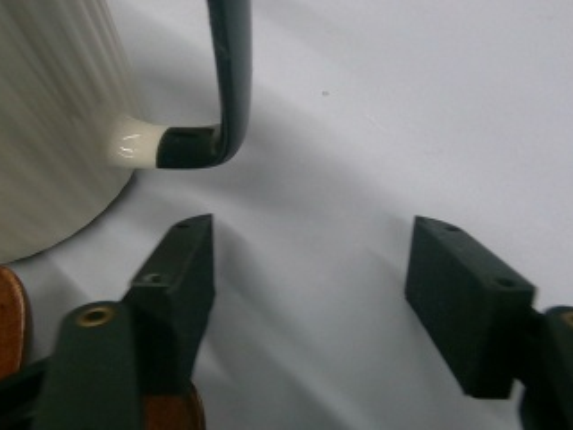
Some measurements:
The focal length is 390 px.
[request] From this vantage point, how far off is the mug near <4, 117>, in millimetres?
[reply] ~80 millimetres.
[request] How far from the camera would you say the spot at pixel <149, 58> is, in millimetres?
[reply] ~150 millimetres.
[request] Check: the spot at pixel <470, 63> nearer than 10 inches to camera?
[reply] Yes.
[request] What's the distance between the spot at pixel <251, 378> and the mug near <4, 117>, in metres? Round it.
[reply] ~0.08 metres.
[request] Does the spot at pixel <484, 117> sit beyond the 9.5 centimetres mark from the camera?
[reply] Yes.
